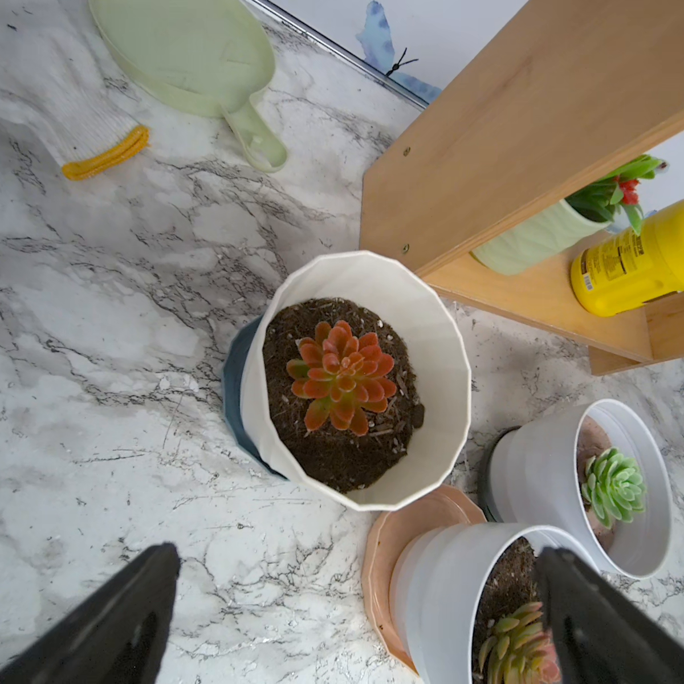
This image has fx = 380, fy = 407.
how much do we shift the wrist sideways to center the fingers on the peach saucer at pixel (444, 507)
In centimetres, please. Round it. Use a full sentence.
The off-center distance of the peach saucer at pixel (444, 507) from the gripper centerline is 8 cm to the right.

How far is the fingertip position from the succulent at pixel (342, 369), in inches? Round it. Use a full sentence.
The gap between the jaw tips and the succulent at pixel (342, 369) is about 5 in.

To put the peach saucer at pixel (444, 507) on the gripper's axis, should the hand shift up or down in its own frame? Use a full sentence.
In the gripper's own frame, pointing straight at the peach saucer at pixel (444, 507) requires the gripper to move down.

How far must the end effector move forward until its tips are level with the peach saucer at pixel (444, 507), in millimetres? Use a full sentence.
Ignoring sideways offset, the peach saucer at pixel (444, 507) is ahead of the fingertips along the tool axis by 189 mm.

